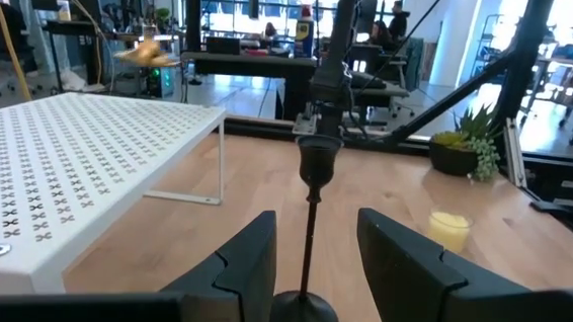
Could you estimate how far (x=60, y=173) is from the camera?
217mm

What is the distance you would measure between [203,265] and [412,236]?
51 mm

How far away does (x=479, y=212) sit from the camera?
1.671ft

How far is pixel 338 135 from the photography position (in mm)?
763

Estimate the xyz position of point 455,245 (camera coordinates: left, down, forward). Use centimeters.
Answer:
(-20.1, 10.1, 38.9)

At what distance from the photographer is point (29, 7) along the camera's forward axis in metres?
3.37

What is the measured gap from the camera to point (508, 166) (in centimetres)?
65.3

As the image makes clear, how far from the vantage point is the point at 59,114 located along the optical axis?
340 millimetres

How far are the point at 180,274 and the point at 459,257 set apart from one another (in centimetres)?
31.2

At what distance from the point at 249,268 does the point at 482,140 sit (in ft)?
2.22

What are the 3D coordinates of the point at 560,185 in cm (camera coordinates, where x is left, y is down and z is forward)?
(-59.2, 5.4, 70.4)

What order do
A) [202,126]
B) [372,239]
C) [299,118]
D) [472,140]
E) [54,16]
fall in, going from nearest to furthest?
[372,239] → [202,126] → [472,140] → [299,118] → [54,16]

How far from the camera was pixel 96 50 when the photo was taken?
3.24m

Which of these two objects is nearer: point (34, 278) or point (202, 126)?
point (34, 278)

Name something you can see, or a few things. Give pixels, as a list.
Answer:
- black holder (310, 211)

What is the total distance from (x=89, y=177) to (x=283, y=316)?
187 mm

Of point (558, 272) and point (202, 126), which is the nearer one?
point (202, 126)

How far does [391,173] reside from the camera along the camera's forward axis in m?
0.63
